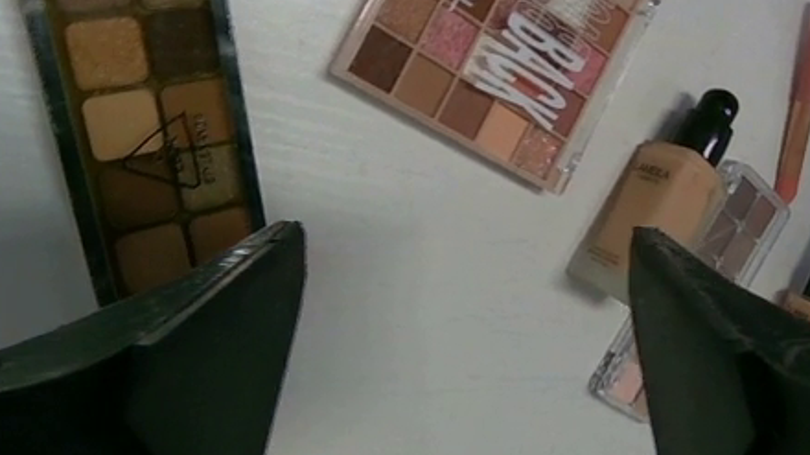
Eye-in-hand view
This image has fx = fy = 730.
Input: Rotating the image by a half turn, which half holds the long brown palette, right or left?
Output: right
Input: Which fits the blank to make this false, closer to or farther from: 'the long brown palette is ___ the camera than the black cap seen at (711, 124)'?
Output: farther from
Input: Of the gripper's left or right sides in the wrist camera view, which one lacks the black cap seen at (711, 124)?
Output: left
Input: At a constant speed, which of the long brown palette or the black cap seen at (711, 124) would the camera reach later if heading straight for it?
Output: the black cap
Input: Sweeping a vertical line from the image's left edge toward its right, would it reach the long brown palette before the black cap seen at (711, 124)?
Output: yes
